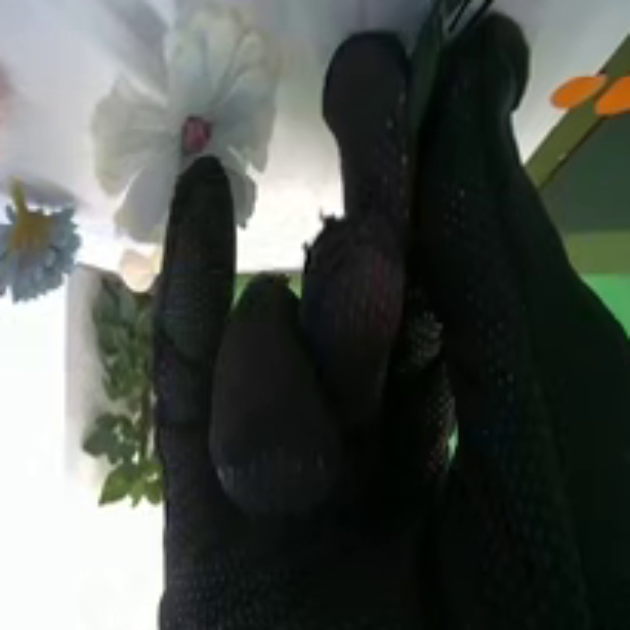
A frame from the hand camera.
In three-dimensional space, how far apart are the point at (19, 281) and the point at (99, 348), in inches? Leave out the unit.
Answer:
115.3
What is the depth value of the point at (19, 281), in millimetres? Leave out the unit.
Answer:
156
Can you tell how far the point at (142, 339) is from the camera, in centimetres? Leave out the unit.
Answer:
270.5
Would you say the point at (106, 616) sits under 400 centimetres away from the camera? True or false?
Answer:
True.
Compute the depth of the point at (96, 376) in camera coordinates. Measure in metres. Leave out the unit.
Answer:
2.667
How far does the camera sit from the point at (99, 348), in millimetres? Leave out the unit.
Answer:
2666
